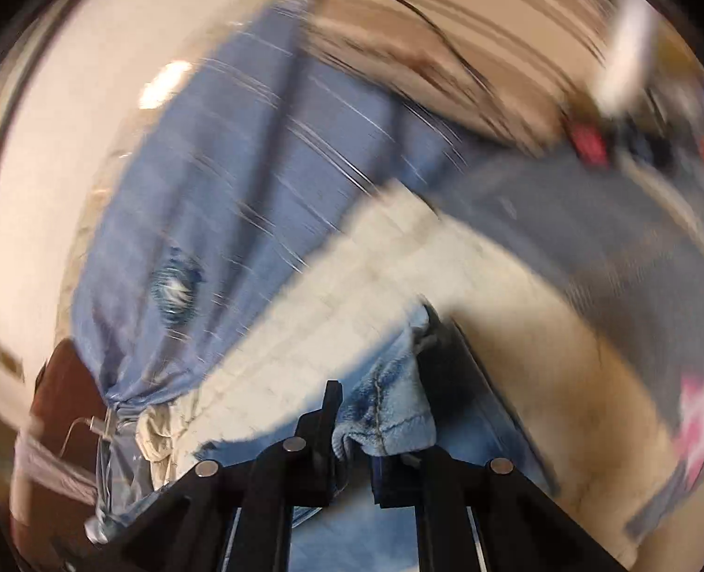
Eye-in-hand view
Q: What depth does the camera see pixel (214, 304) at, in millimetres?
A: 466
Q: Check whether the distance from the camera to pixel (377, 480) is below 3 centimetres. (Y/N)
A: N
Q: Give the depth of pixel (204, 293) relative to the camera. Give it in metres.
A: 0.470
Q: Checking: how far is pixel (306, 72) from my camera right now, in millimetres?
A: 341
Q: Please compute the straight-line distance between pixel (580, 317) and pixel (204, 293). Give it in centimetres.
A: 53.1
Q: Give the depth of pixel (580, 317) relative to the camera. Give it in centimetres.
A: 15.5
